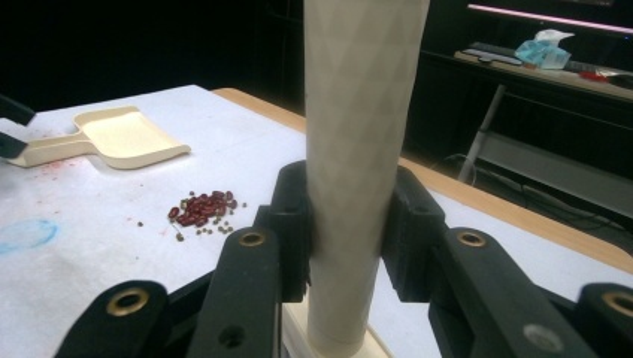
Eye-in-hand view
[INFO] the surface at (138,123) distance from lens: 522 mm
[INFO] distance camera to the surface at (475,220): 407 mm
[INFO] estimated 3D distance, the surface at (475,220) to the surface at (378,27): 403 mm
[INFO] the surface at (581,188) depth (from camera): 1394 mm
